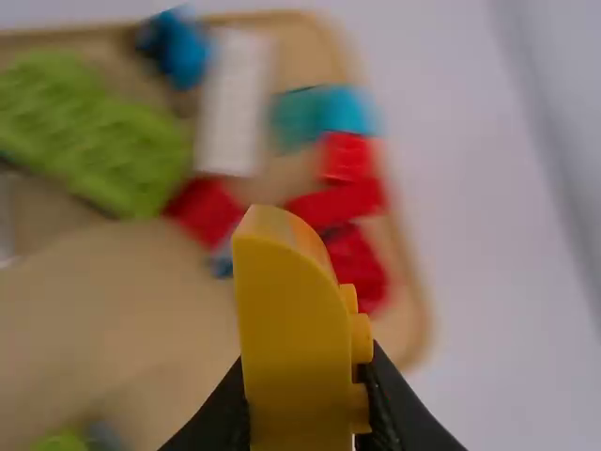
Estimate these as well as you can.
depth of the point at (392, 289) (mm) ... 242
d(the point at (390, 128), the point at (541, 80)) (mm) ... 192
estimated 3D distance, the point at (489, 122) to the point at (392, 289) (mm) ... 192
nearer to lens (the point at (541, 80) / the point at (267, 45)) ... point at (267, 45)
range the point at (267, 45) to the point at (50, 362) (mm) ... 227
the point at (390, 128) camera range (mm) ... 288
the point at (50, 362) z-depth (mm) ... 193
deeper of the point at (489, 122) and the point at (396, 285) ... point at (489, 122)
